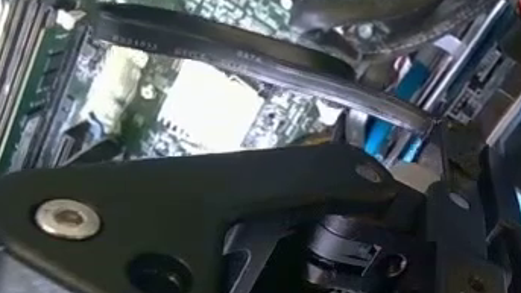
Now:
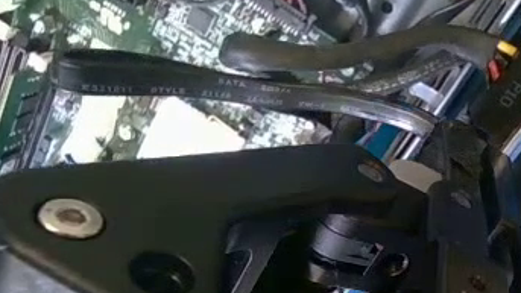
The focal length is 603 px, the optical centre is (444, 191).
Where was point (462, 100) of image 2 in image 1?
[489, 41]
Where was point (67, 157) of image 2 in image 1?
[90, 115]
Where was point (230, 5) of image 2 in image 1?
out of view
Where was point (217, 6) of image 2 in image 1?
out of view
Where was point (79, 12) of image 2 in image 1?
out of view
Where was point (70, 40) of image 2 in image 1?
out of view
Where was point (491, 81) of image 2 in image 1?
out of view
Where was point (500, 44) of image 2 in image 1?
out of view
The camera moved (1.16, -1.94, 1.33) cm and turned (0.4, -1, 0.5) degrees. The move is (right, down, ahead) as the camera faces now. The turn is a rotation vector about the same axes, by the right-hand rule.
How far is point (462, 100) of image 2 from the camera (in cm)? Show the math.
In image 1: (489, 41)
Lens distortion: small
With the camera's turn undone = (489, 41) rotated by (-0.4, 1, -0.5) degrees = (498, 45)
Parallax in y = 45 − 100 = -55 px
Pixels from centre = 45 − 191 = -146 px
Depth = (focal length × move down − pixels from centre × move ahead) / parallax = (603 × (-1.94) − (-146) × 1.33) / (-55) = (-1169.82 − (-194.18)) / (-55) = -975.64 / (-55) = 17.7 cm
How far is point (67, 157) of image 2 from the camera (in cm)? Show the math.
In image 1: (90, 115)
Lens distortion: small
With the camera's turn undone = (90, 115) rotated by (-0.4, 1, -0.5) degrees = (104, 123)
Parallax in x = 104 − 67 = 37 px
Pixels from centre = 104 − 444 = -340 px
Depth = (focal length × move right − pixels from centre × move ahead) / parallax = (603 × 1.16 − (-340) × 1.33) / 37 = (699.48 − (-452.2)) / 37 = 1151.68 / 37 = 31.1 cm
